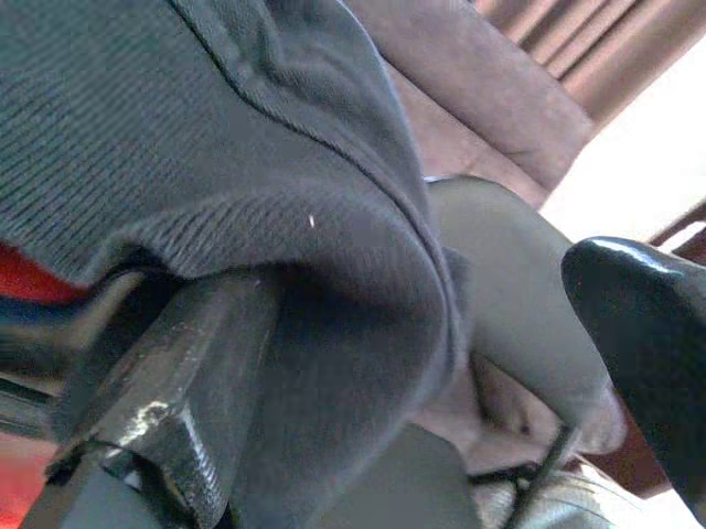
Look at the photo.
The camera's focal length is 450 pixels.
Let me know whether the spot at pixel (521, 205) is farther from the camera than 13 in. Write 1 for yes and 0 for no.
1

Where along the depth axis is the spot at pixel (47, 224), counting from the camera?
6.3 cm

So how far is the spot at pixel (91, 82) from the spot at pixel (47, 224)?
2.3 cm

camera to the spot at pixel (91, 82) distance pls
6.7 cm

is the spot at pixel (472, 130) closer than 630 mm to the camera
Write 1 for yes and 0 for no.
0

